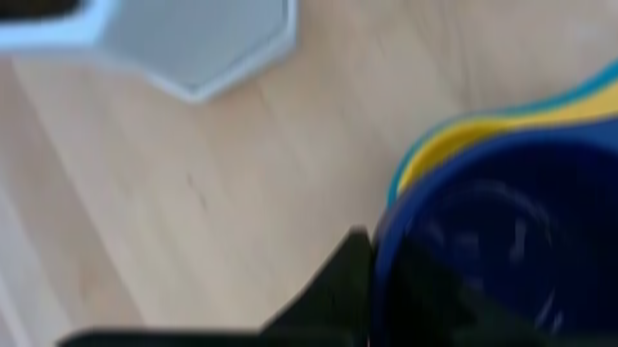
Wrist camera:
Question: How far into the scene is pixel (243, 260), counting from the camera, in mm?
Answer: It's roughly 259mm from the lens.

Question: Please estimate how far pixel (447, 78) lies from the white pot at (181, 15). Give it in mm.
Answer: Straight line: 147mm.

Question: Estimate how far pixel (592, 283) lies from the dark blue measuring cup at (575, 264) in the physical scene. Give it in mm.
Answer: roughly 7mm

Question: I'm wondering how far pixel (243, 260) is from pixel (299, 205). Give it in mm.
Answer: 49mm

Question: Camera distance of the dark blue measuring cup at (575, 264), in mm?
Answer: About 124mm from the camera.

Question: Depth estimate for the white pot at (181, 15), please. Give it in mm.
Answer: It's about 152mm away.

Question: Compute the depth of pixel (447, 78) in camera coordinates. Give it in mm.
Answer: Pixel (447, 78) sits about 231mm away.

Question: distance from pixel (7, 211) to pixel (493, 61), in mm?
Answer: I get 328mm.

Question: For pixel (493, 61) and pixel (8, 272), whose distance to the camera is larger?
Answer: Pixel (8, 272), it's more distant.

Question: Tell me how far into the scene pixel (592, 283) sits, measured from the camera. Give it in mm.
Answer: I'd estimate 121mm.

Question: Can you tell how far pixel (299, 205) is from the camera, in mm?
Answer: Maybe 251mm.

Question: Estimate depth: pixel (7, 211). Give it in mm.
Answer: 294mm, roughly.

